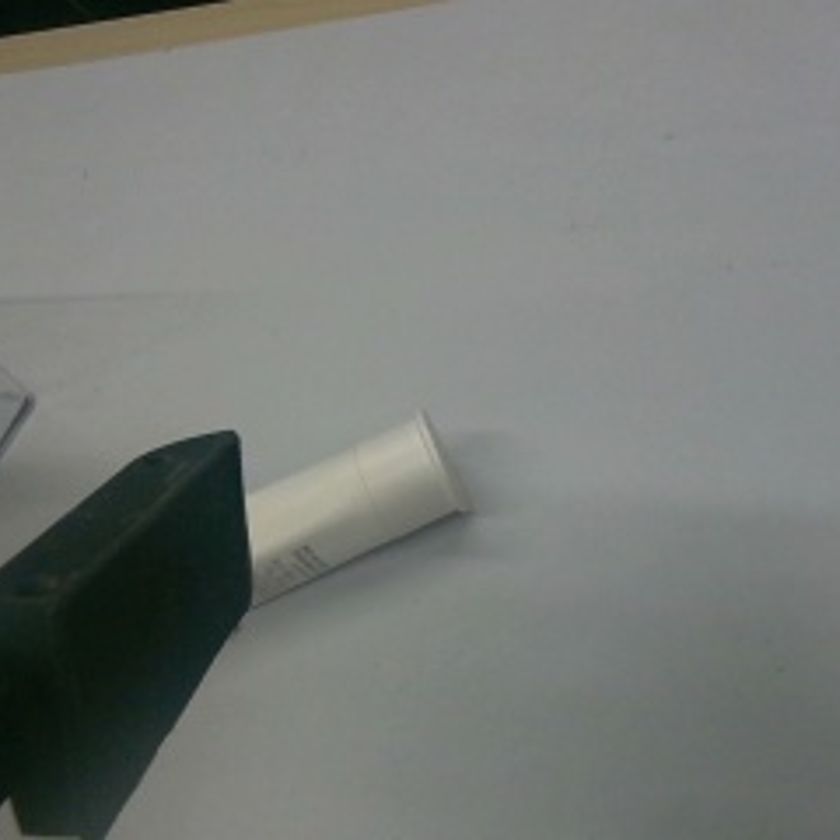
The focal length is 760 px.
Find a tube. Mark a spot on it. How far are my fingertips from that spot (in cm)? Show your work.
Where the fingertips would meet: pixel (559, 463), depth ≈ 11.2 cm
Tube: pixel (358, 509), depth ≈ 17.3 cm
Ahead = object depth - fingertip depth = 17.3 - 11.2 = 6.1 cm
Right of the fingertips ≈ -4.1 cm
Down from the fingertips ≈ 1.4 cm
Total distance = √(ahead² + right² + down²) = √(6.1² + (-4.1)² + 1.4²) = 7.5 cm
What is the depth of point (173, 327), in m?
0.258
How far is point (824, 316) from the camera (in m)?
0.201
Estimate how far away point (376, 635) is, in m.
0.175
